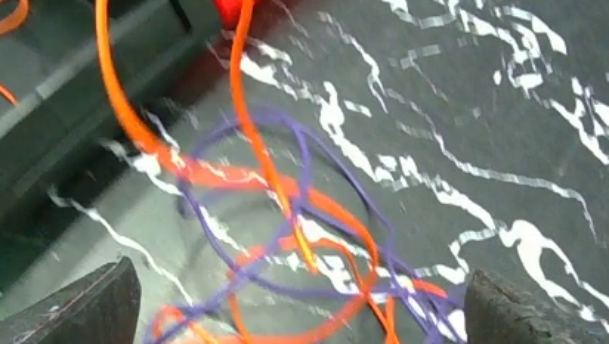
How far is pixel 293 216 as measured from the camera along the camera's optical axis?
0.827 ft

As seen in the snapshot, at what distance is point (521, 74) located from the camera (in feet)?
1.02

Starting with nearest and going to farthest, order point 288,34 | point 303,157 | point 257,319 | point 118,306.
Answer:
point 118,306, point 257,319, point 303,157, point 288,34

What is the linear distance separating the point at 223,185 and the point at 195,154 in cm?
1.8

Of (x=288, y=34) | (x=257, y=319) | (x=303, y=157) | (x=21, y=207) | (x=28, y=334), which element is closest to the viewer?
(x=28, y=334)

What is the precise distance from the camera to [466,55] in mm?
310

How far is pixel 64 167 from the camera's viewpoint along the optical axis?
213mm

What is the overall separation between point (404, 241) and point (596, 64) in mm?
151

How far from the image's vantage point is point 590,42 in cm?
33.0

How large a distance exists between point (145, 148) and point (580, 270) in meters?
0.18

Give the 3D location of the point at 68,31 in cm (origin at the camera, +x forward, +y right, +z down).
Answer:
(27.3, -9.9, -5.9)

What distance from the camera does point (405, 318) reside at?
0.24 meters

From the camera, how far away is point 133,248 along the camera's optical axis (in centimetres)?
23.4

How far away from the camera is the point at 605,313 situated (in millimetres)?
255

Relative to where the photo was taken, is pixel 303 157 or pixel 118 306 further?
pixel 303 157

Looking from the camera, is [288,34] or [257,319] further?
[288,34]

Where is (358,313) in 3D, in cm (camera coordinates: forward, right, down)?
(23.7, 2.0, 5.3)

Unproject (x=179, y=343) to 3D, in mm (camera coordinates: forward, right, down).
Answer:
(220, -44, 60)

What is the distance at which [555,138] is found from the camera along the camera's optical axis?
0.29 metres

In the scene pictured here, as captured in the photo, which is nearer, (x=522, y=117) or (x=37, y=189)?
(x=37, y=189)

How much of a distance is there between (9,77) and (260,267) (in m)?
0.13

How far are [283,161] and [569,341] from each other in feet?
0.58

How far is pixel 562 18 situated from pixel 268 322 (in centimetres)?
22.5
